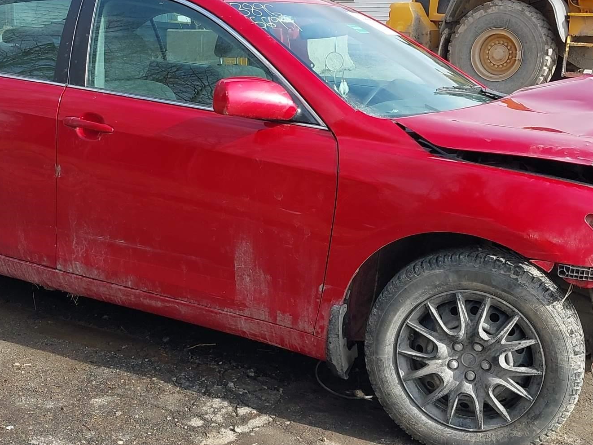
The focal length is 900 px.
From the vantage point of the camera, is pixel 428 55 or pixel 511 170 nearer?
pixel 511 170

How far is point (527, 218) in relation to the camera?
10.2 feet

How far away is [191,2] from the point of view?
3884mm

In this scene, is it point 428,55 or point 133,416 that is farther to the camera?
point 428,55

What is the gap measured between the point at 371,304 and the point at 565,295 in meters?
0.76

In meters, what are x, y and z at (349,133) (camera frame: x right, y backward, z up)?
(0.20, -3.42, 0.34)

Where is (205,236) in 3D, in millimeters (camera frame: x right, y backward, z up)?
(-374, -3669, -59)

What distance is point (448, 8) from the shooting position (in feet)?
43.5

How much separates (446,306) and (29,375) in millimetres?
1850

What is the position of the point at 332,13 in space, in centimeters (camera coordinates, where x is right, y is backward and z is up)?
(17, -431, 101)

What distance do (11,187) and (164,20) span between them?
3.48 ft

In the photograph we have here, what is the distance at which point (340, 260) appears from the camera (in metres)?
3.43

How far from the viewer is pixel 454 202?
320 cm

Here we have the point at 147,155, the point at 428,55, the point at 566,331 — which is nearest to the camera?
the point at 566,331

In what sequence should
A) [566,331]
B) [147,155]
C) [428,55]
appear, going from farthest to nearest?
1. [428,55]
2. [147,155]
3. [566,331]

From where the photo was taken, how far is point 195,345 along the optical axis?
4304 mm

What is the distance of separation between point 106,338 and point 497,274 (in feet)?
6.67

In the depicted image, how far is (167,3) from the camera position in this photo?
3933 mm

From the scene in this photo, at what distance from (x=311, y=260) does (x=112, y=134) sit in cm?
105

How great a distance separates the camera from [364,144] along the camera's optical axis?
11.1 ft

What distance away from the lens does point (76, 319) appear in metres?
4.57

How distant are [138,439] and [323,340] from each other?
800 mm
